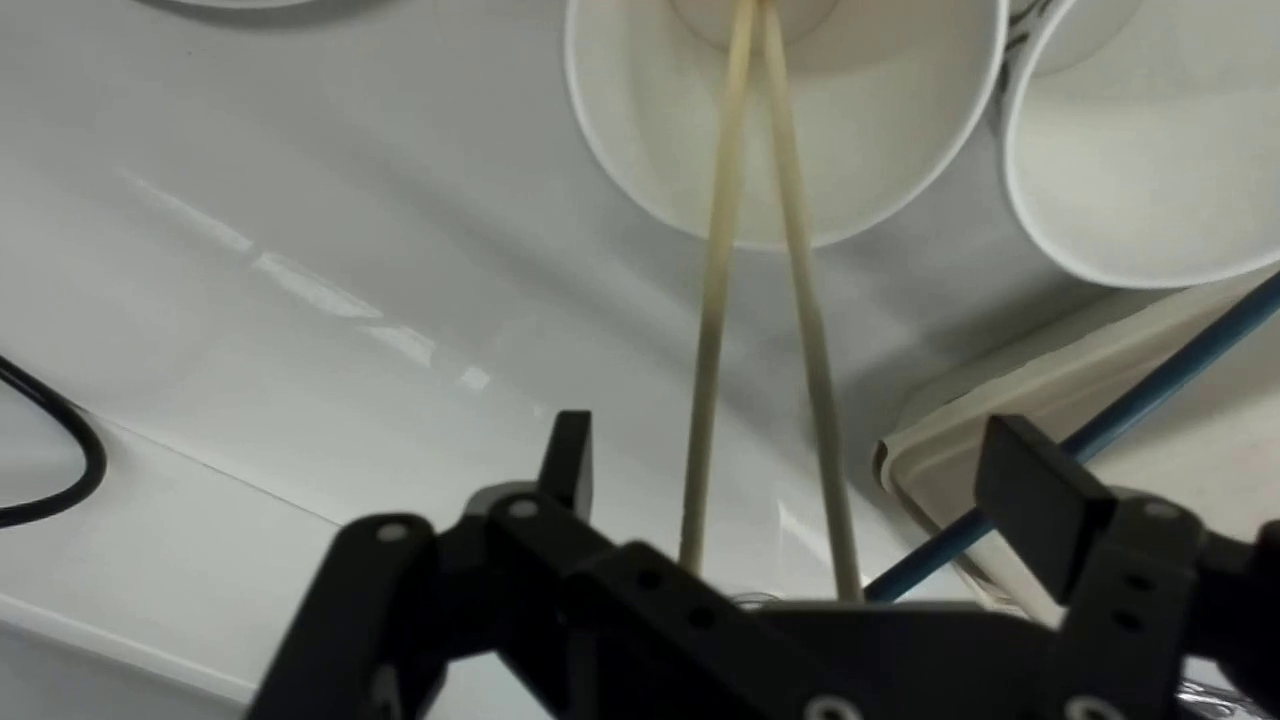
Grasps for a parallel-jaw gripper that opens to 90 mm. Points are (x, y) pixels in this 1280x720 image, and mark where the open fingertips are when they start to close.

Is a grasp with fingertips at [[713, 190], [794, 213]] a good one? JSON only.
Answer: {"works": false, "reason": "finger_hits_object"}

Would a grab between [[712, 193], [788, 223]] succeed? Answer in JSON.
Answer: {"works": false, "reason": "finger_hits_object"}

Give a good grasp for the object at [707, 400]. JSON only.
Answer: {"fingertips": [[654, 468], [742, 474]]}

